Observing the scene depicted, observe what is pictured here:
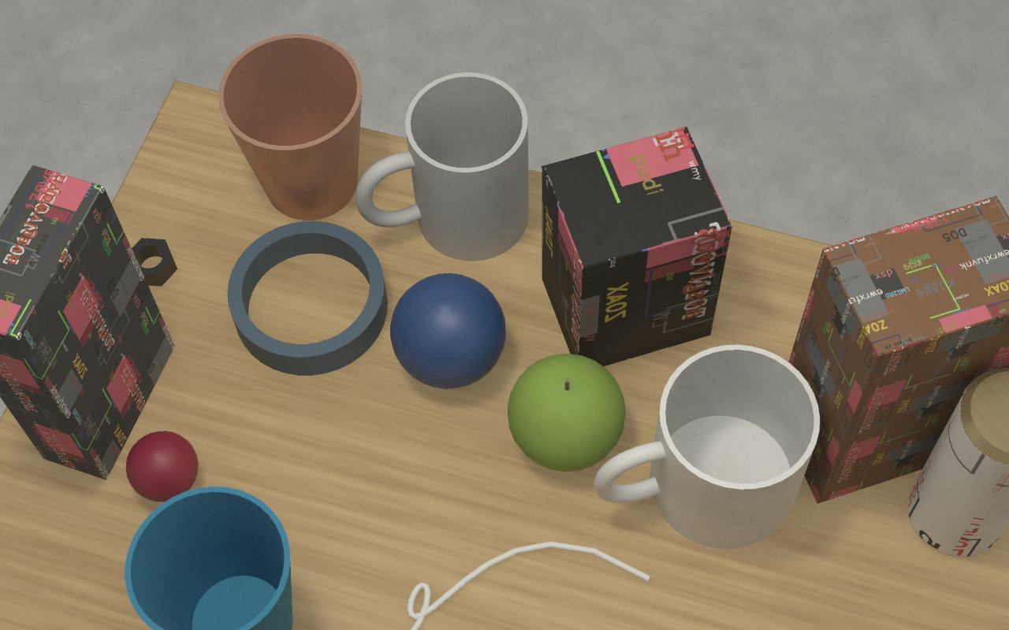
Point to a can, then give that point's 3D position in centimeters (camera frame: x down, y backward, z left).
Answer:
(967, 473), at (7.9, -77.5, -23.0)

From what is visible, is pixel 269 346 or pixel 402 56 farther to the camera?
pixel 402 56

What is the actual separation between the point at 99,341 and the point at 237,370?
0.370 ft

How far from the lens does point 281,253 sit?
95.4 centimetres

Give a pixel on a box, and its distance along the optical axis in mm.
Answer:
[901, 340], 721 mm

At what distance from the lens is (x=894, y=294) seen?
2.405ft

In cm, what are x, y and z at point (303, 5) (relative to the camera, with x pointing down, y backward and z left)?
(-39.3, -198.4, 25.6)

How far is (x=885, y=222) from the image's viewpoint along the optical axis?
1810mm

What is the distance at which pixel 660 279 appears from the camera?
2.784 feet

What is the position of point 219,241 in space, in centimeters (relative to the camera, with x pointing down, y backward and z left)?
(-4.6, -97.0, 17.7)

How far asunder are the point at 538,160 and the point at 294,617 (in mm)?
1079

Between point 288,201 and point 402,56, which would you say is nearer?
point 288,201

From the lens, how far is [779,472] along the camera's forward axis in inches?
34.76

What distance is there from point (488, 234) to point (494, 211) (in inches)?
0.91

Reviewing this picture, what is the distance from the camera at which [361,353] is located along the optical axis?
3.040ft

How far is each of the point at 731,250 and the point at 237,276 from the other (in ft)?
0.984

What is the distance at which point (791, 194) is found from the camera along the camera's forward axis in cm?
183.1

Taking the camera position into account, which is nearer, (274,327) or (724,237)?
(724,237)

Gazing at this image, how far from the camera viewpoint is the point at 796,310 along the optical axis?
0.937 metres
